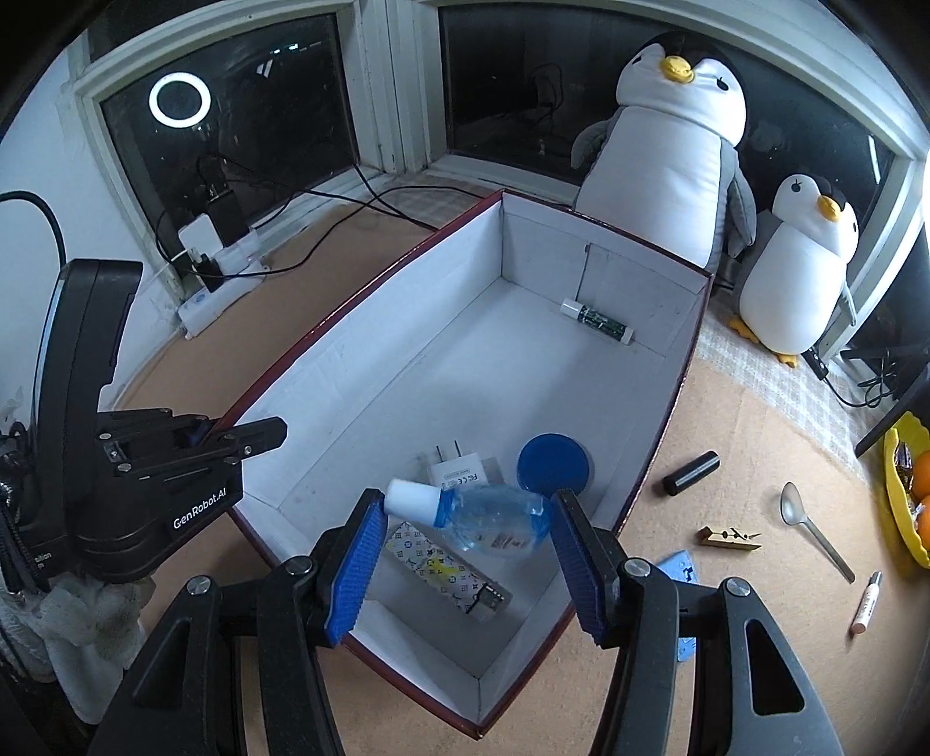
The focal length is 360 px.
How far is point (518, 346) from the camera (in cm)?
30.9
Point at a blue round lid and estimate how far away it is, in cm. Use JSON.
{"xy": [555, 462], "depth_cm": 23.9}
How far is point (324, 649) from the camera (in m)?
0.185
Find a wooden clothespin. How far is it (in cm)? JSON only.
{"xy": [730, 538], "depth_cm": 20.1}
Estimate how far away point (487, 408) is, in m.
0.277
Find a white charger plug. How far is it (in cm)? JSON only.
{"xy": [460, 470], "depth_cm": 22.7}
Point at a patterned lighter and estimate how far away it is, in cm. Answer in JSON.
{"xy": [448, 573], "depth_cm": 20.4}
